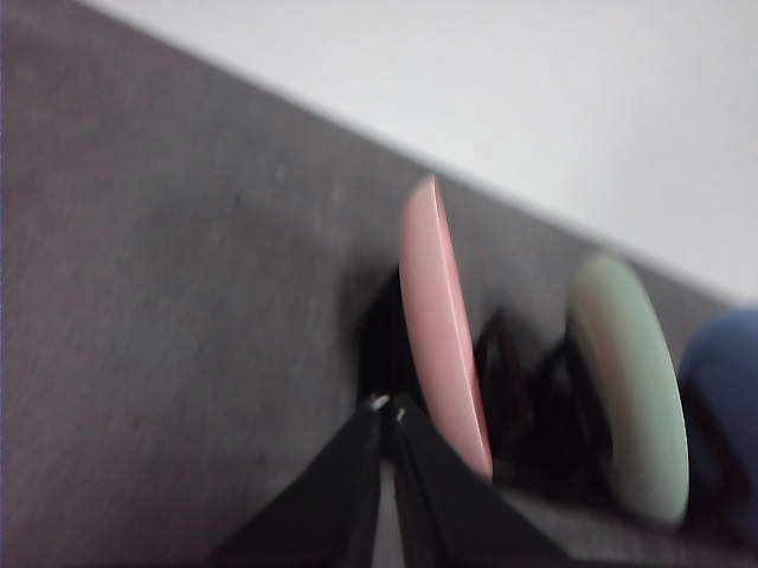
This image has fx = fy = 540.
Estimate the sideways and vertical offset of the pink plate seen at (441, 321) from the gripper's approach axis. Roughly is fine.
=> right: 2 cm, then down: 4 cm
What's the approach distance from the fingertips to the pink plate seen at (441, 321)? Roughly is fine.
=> about 13 cm
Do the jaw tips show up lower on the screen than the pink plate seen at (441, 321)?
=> yep
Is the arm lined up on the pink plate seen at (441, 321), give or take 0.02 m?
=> nope
